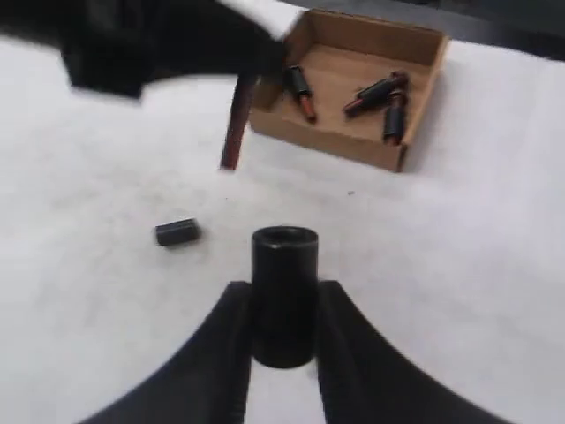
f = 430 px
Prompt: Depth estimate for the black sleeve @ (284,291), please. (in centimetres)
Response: 10.4

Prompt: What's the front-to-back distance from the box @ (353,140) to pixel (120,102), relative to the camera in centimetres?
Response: 11.4

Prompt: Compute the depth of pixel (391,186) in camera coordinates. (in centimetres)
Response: 38.3

